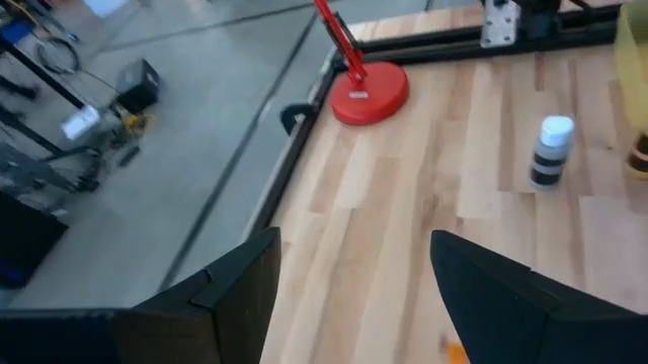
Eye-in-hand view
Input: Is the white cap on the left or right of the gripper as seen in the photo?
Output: right
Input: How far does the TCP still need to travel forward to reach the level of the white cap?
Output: approx. 0.235m
